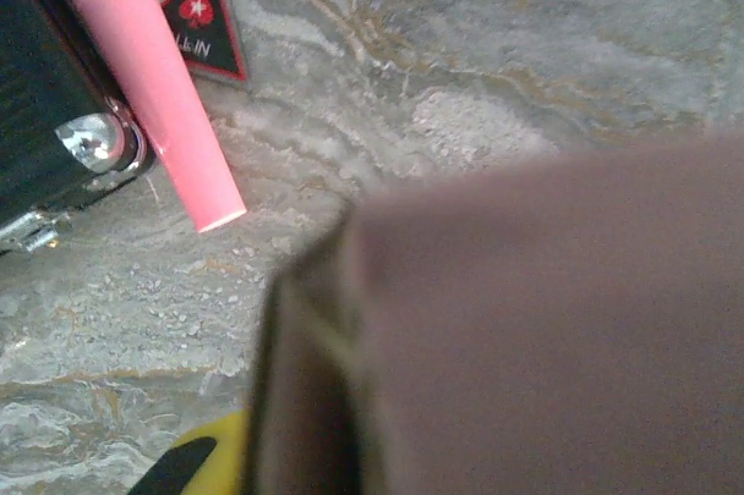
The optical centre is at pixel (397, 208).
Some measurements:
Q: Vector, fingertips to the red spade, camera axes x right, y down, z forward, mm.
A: -94, -126, 127
